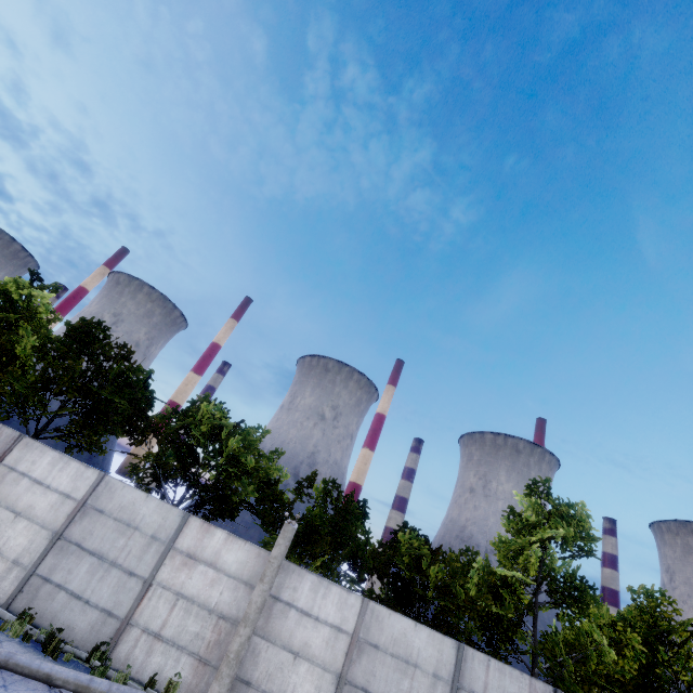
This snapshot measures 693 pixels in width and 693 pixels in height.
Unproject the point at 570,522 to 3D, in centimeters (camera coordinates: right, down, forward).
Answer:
(893, 703, 1384)

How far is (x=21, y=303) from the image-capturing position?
1744 cm

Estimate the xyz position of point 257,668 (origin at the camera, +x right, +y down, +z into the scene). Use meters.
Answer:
(-2.34, 8.44, 9.08)

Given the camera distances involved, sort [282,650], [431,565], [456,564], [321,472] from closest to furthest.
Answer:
[282,650] → [431,565] → [456,564] → [321,472]

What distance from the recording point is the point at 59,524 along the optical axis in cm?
1014

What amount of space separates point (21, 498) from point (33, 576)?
2251 millimetres

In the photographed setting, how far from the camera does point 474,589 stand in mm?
13609

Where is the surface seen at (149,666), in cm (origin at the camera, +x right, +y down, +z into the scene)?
(-504, 821, 889)

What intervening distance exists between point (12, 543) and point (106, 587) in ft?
10.00

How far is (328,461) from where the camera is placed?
253ft

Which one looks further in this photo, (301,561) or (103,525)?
(301,561)

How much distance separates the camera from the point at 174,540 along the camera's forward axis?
1023 centimetres

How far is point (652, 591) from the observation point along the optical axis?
15.7m

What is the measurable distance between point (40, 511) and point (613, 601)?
111487 mm

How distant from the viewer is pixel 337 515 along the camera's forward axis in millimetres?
14398

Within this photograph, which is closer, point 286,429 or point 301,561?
point 301,561

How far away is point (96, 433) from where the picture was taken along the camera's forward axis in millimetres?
16906

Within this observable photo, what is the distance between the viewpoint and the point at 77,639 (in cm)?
899

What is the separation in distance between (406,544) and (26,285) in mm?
21652

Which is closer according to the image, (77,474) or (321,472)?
(77,474)

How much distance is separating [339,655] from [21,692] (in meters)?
6.89

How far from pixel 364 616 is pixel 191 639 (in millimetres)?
4694

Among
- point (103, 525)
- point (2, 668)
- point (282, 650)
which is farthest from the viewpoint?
point (103, 525)
